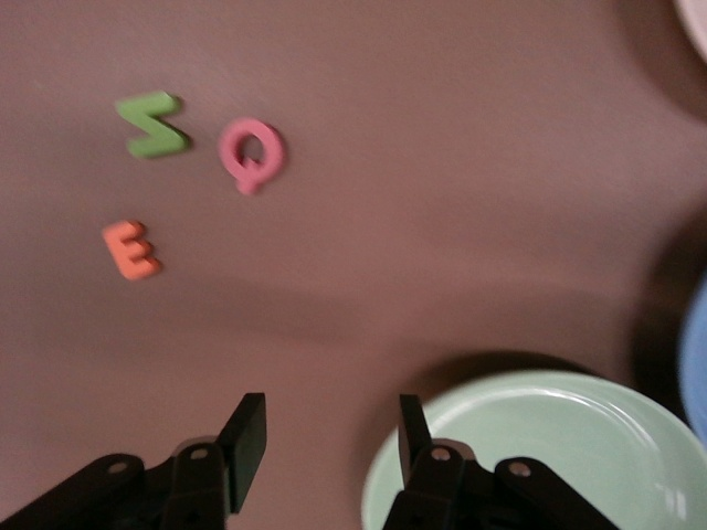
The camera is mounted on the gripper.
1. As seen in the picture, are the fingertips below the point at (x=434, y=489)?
No.
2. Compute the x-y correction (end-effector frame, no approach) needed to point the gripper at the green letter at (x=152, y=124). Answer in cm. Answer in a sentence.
The alignment correction needed for the green letter at (x=152, y=124) in the gripper's frame is 10.0 cm to the left and 13.5 cm up.
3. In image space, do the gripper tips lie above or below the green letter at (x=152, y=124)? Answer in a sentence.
The gripper tips appear below the green letter at (x=152, y=124) in the image.
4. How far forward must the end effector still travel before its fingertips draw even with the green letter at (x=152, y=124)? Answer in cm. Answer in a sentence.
Along the tool axis, the green letter at (x=152, y=124) sits beyond the tool tip by 7.7 cm.
